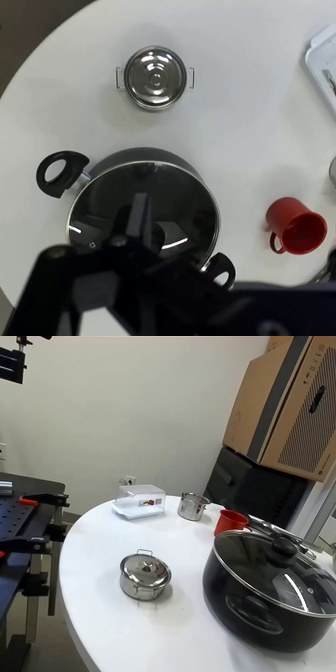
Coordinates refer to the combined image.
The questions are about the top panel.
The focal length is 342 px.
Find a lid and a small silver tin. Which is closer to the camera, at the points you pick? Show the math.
Lid: pixel (165, 191), depth ≈ 60.9 cm
Small silver tin: pixel (154, 79), depth ≈ 55.0 cm
Depths: 55.0 < 60.9
Closer: small silver tin
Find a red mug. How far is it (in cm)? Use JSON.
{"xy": [291, 226], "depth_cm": 66.5}
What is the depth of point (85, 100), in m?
0.581
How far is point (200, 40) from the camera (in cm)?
57.4
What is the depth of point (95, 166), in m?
0.605
